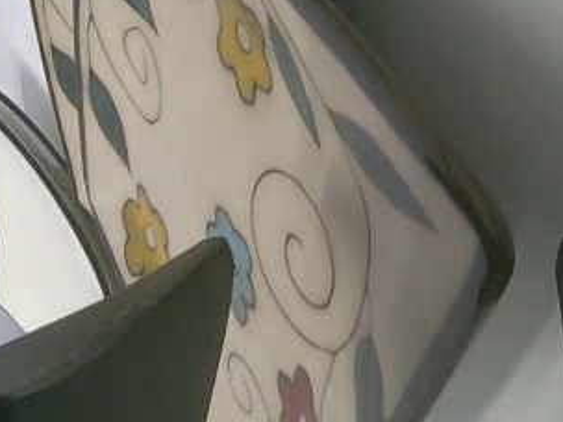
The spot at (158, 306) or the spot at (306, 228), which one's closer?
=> spot at (158, 306)
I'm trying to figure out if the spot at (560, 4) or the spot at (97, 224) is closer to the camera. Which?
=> spot at (560, 4)
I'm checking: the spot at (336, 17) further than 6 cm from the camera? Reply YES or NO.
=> YES.
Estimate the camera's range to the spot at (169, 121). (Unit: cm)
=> 25.4
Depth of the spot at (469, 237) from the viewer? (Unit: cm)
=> 11.5
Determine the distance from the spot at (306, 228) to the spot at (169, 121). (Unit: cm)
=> 9.3
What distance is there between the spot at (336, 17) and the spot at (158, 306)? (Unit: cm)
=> 6.2
